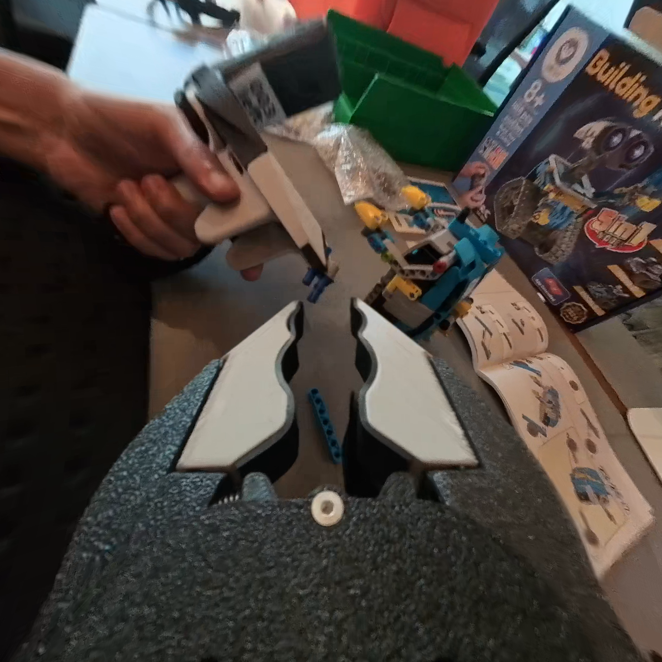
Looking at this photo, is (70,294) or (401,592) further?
(70,294)

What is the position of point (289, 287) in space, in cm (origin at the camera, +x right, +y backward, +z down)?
(-4.0, -26.5, -4.1)

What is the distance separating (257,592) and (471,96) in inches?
28.91

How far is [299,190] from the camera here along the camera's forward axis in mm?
345

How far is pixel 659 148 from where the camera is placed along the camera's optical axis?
0.28 meters

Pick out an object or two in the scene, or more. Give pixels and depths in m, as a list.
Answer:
- open instruction booklet (537, 394): 0.287 m
- pin (317, 284): 0.145 m
- green bin (401, 93): 0.371 m
- blue holed beam (324, 426): 0.203 m
- printed toy box (580, 161): 0.340 m
- crumpled plastic bag (354, 161): 0.343 m

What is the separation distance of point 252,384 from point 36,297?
179 millimetres

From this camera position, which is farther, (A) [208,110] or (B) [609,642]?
(A) [208,110]

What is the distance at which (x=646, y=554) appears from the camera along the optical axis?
254 millimetres

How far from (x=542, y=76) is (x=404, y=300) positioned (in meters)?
0.39

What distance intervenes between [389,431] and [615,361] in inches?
20.08

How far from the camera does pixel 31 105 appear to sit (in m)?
0.16

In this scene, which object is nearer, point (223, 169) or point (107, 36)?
point (223, 169)

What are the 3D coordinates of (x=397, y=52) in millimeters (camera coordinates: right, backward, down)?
(121, -502, -503)

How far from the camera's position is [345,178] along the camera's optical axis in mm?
347

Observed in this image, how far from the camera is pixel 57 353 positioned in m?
0.16

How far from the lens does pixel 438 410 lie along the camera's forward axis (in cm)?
7.5

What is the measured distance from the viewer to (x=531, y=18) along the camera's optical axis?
31.18 inches
